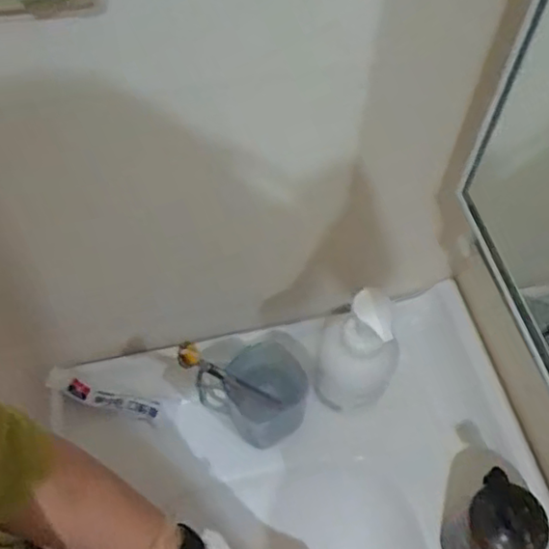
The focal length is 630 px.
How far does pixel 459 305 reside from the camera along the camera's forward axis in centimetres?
72.2

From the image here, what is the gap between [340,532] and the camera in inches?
26.52

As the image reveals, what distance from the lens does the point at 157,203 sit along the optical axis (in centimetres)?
56.3

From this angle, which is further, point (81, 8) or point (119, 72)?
point (119, 72)

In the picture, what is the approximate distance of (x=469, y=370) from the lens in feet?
2.307

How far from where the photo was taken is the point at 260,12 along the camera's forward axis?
41.9cm

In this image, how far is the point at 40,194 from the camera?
52.5cm

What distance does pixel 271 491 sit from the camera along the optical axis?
66.8 centimetres

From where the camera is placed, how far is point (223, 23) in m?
0.418

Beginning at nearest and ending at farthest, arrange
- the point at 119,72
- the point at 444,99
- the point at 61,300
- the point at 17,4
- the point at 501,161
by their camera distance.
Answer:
the point at 17,4
the point at 119,72
the point at 444,99
the point at 501,161
the point at 61,300

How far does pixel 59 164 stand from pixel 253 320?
0.961 feet

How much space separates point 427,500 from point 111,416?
1.126ft

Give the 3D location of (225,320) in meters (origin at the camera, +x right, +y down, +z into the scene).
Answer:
(-0.055, 0.051, 0.702)

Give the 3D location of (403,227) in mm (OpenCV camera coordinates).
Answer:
(131, -48, 629)

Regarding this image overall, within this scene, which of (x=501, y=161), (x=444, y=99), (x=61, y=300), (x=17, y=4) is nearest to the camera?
(x=17, y=4)

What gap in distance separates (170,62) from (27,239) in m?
0.238

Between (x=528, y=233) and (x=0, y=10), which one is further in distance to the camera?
(x=528, y=233)

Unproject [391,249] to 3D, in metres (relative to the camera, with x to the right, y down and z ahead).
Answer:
(0.123, -0.027, 0.657)

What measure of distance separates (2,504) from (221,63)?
0.332 m

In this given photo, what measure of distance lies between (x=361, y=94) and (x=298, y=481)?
40.7cm

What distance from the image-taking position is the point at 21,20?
36.9 centimetres

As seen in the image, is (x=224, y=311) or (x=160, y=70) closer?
(x=160, y=70)

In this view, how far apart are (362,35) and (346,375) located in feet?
1.030
